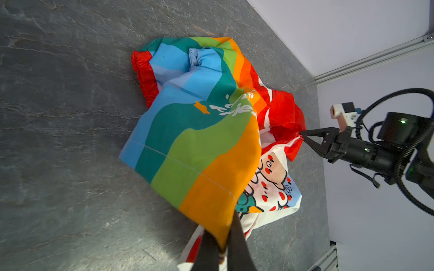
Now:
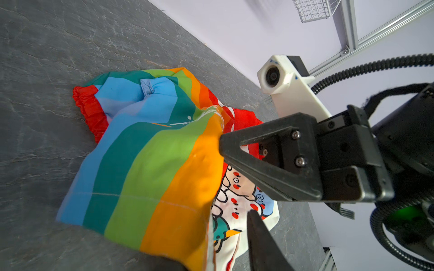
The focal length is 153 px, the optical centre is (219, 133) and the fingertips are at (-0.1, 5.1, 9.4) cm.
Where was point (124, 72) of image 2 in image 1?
[174, 39]
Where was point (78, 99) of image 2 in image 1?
[135, 64]
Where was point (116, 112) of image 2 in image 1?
[165, 80]
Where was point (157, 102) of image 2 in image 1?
[202, 76]
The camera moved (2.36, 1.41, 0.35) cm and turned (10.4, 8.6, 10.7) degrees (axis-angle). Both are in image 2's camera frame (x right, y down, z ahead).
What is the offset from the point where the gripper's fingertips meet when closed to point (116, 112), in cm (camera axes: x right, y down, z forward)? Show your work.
Match in image 1: (165, 80)
Lens distortion: small
Corrected for the turn = (165, 80) rotated by (-10.4, -8.6, -10.7) degrees = (134, 120)
Shift in x = 134 - 116 = 18 px
Pixels from centre = 134 - 219 = -85 px
Depth = (focal length × move right - pixels from centre × move ahead) / shift = (153 × 2.36 - (-85) × 0.35) / 18 = (361.08 - (-29.75)) / 18 = 390.83 / 18 = 21.7 cm
Right of the camera ≈ -14.8 cm
Down from the camera ≈ -2.9 cm
Offset = (right, down, depth) - fingertips = (-14.8, -2.9, 21.7) - (-0.1, 5.1, 9.4) = (-14.7, -8.0, 12.3) cm
If I closed now, would that point be between the fingertips? no
